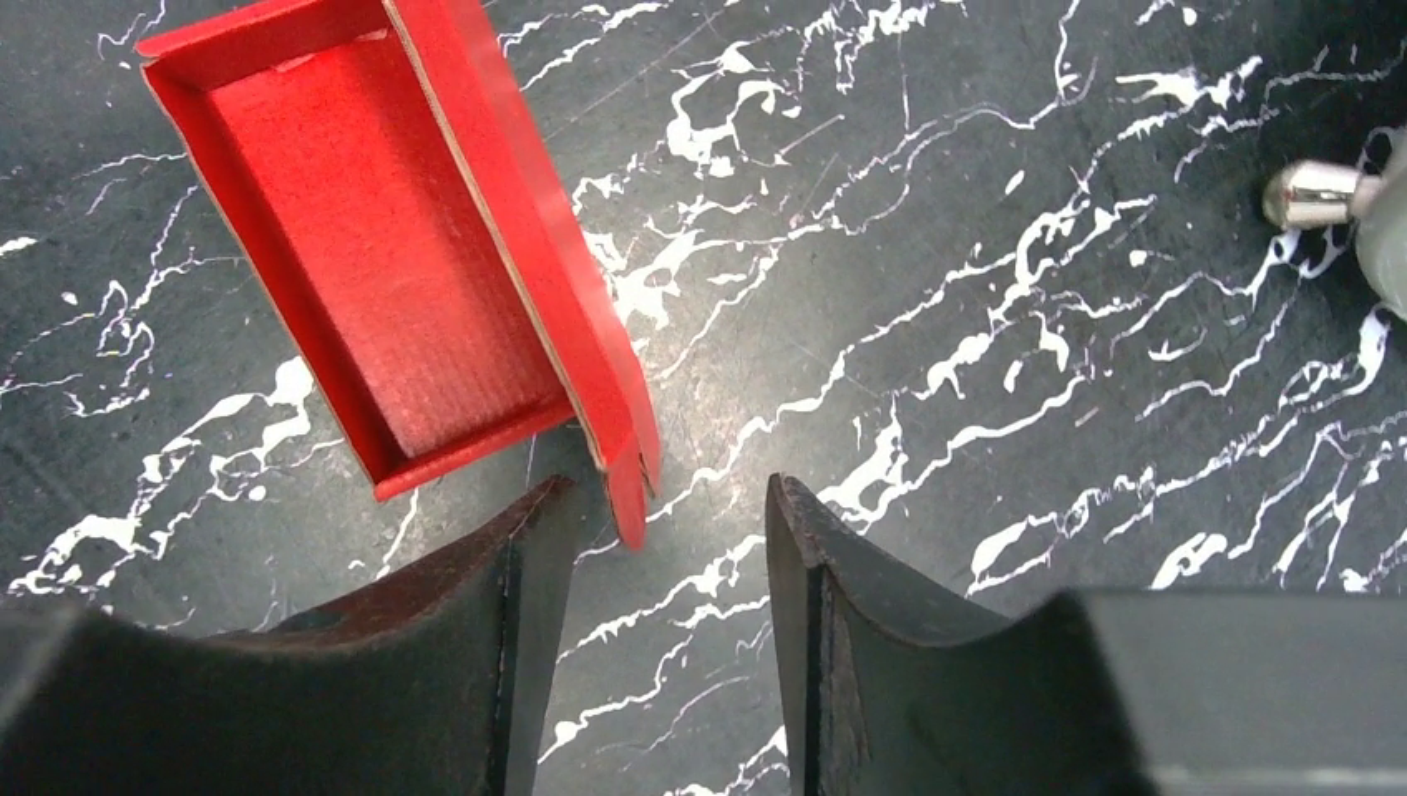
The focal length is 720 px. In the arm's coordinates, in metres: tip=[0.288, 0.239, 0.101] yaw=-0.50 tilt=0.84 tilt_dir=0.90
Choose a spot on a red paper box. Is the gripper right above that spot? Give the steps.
Red paper box: pixel (344, 103)
Where the gripper would land: (625, 446)
Gap right in the picture: about -0.081 m
Gap up in the picture: about 0.103 m
Picture right, in the arm's axes = (cos(yaw), sin(yaw)) = (cos(-0.50), sin(-0.50)) = (0.878, -0.479)
Picture up, in the arm's axes = (-sin(yaw), cos(yaw)) = (0.479, 0.878)
Move = gap right * picture right + gap up * picture up = -0.081 * (0.878, -0.479) + 0.103 * (0.479, 0.878) = (-0.022, 0.129) m
Target = tip + move = (0.288, 0.239) + (-0.022, 0.129) = (0.266, 0.368) m
Distance to move = sqrt((-0.022)^2 + 0.129^2) = 0.131 m
Lined up (within 0.02 m)? 0.131 >= 0.02, so no
